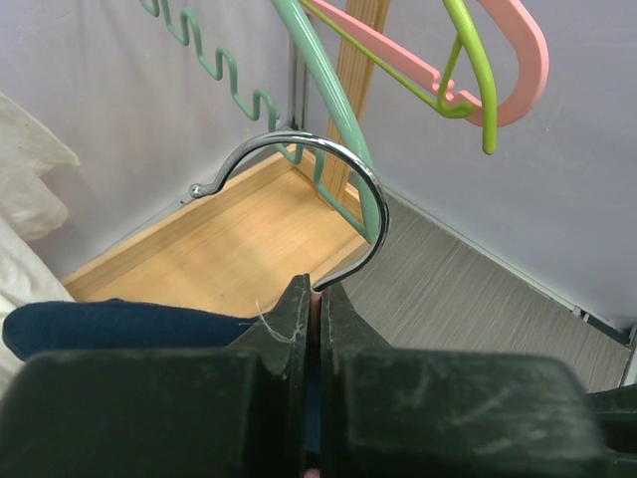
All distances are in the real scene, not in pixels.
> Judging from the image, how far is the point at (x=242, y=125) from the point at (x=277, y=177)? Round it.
I get 12 cm.
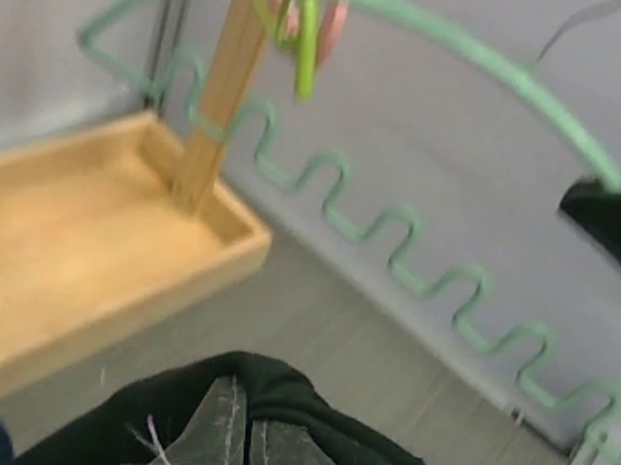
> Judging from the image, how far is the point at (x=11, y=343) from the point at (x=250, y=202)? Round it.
I get 40 cm.
